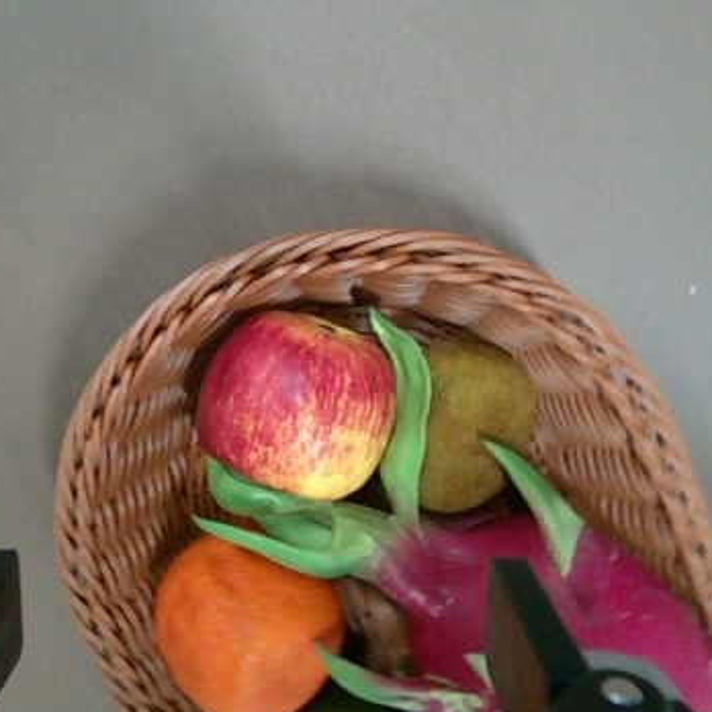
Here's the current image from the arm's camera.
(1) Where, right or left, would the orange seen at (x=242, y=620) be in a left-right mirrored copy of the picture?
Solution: Right.
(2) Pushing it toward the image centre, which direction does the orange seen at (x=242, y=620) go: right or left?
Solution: Right.
